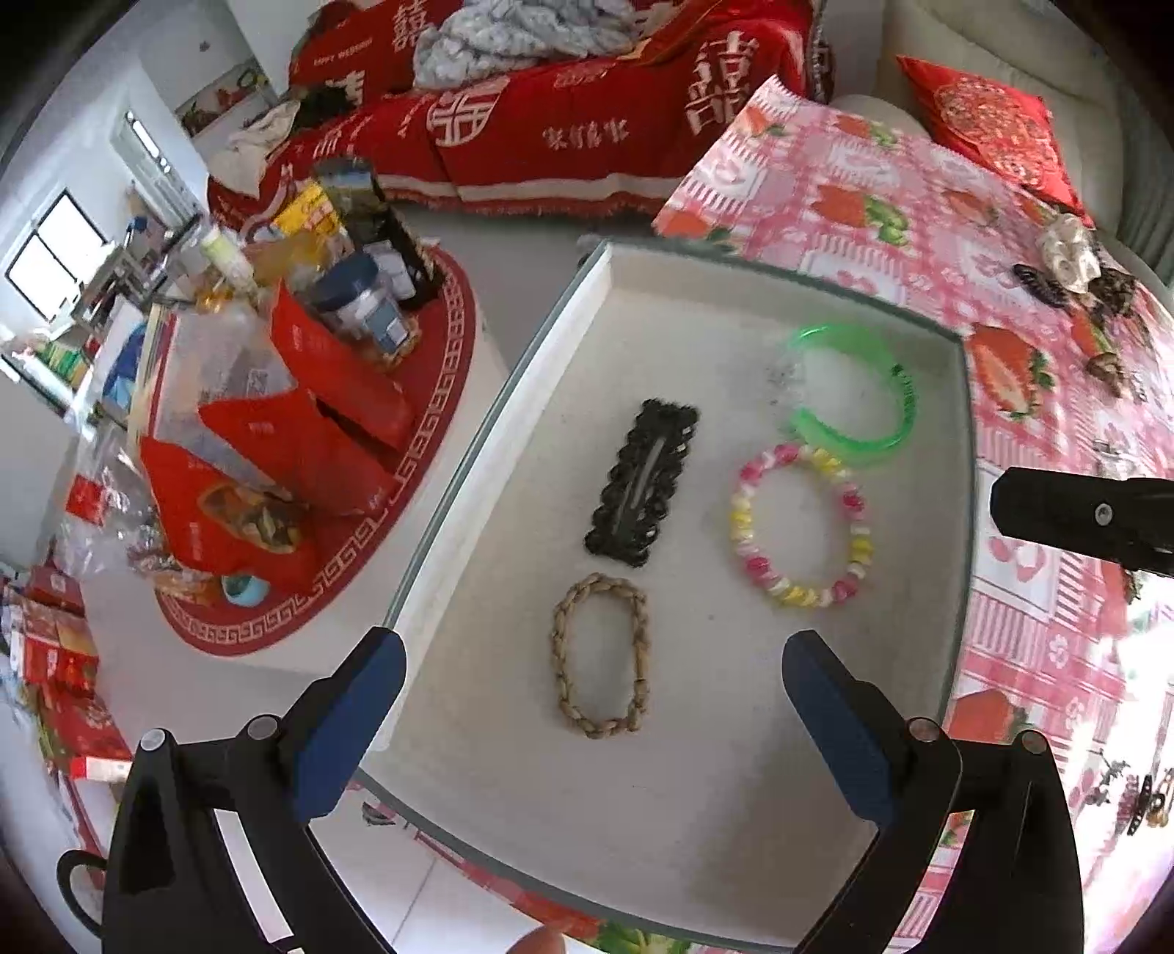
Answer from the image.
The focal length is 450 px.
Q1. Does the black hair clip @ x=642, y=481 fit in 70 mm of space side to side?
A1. Yes

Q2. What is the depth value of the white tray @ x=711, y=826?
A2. Approx. 137 mm

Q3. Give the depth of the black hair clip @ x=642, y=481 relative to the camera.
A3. Approx. 188 mm

